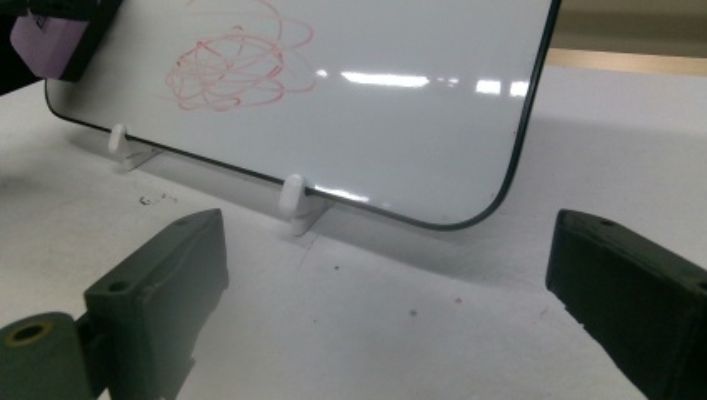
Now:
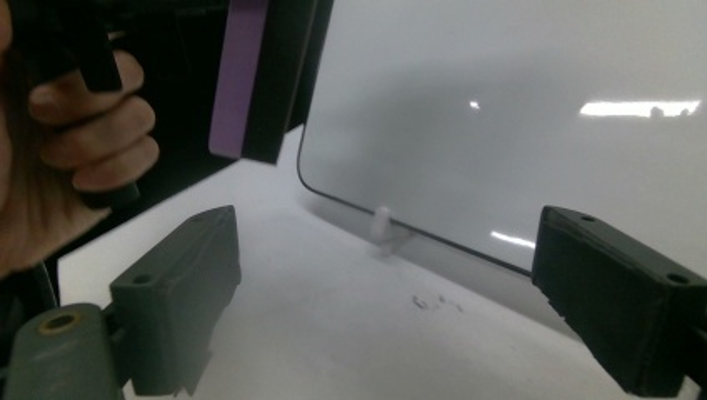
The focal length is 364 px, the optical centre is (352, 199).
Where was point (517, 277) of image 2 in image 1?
[233, 175]
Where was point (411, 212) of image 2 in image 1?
[139, 126]
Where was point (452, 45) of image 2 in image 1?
out of view
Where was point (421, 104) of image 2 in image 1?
[143, 27]
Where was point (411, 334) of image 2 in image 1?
[129, 223]
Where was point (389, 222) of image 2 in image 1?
[124, 137]
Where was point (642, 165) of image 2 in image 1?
[270, 72]
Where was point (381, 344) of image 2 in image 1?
[100, 234]
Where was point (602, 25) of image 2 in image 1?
out of view
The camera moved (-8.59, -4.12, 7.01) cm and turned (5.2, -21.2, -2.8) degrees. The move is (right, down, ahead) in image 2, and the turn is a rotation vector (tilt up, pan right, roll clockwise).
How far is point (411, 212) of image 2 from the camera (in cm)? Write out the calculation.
In image 1: (139, 126)
Lens distortion: small
With the camera's turn undone = (139, 126) rotated by (-5.2, 21.2, 2.8) degrees = (297, 161)
Parallax in x = 297 - 411 = -114 px
Pixels from centre = 297 - 352 = -55 px
Depth = (focal length * move right - pixels from centre * move ahead) / parallax = (364 * (-8.59) - (-55) * 7.01) / (-114) = (-3126.76 - (-385.55)) / (-114) = -2741.21 / (-114) = 24.0 cm
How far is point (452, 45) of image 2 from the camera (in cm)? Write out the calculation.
In image 1: out of view, so can't triangulate
Estimated depth ≈ 22.8 cm
